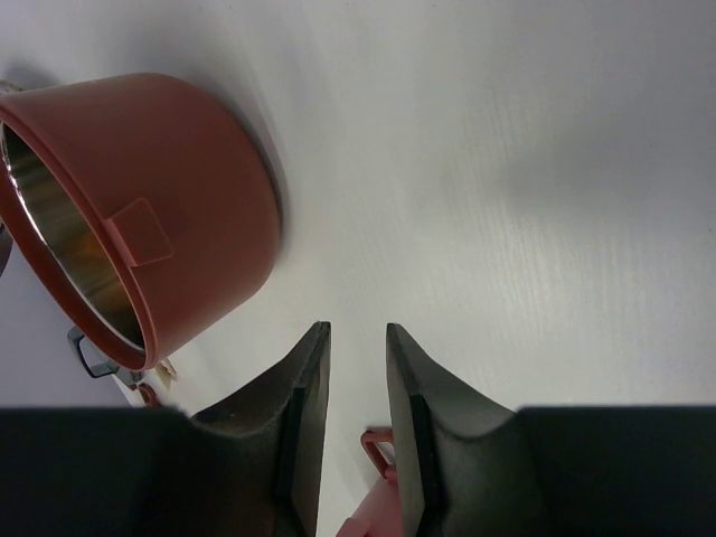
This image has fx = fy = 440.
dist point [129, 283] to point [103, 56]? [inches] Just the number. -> 7.7
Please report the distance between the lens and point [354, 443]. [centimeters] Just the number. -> 33.5
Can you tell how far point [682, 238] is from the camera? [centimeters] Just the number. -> 13.4
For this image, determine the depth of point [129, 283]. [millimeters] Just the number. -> 175
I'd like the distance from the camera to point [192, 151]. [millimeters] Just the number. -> 198
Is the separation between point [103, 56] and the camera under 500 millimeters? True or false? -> true
